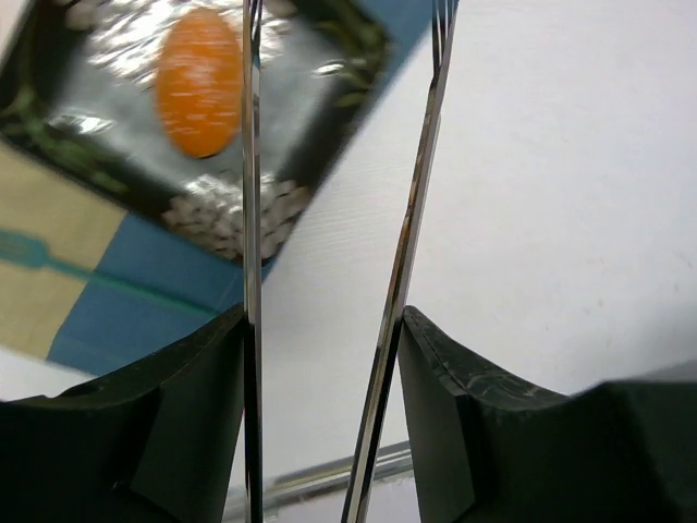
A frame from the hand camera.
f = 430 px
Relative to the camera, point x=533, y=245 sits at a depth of 40 cm.
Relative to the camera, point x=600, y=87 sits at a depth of 36 cm.
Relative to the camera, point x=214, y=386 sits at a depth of 10 cm.
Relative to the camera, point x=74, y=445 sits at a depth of 5 cm.
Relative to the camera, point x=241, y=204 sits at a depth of 31 cm.
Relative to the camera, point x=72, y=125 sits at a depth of 26 cm.
